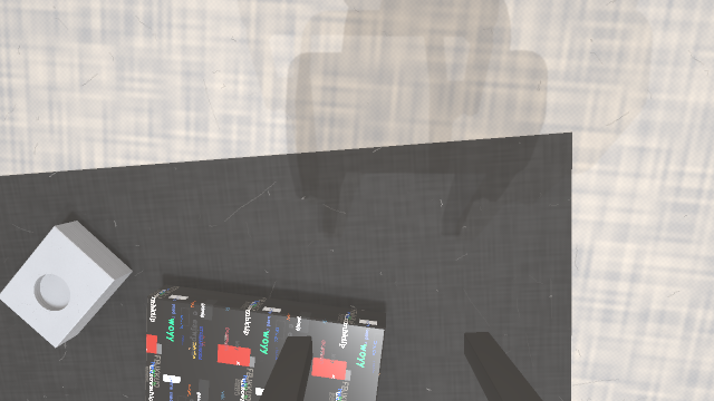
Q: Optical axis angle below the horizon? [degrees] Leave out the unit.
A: 81
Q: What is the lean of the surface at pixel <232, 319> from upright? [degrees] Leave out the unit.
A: 90
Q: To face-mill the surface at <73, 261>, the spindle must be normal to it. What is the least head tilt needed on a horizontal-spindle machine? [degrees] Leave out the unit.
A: 90
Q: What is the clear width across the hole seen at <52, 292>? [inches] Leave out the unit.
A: 0.9
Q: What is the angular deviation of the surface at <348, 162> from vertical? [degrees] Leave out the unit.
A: 90
